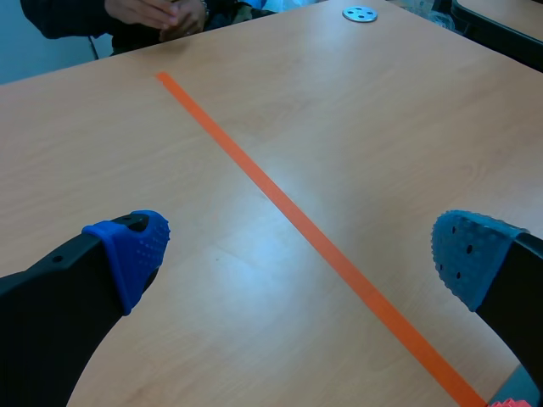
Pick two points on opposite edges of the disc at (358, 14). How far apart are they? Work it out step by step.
Actual size ≈ 7.4 cm
Opposite edges: (342, 14), (377, 14)
Size in pixels = 377 - 342 = 35 px
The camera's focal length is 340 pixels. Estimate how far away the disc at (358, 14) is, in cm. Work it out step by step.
Depth = focal length × actual size / size in pixels = 340 × 7.4 / 35 = 71.9 cm
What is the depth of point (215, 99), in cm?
48.8
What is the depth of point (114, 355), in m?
0.28
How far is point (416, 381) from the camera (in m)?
0.28
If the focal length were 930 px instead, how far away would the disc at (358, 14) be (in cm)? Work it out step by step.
Depth = focal length × actual size / size in pixels = 930 × 7.4 / 35 = 196.6 cm
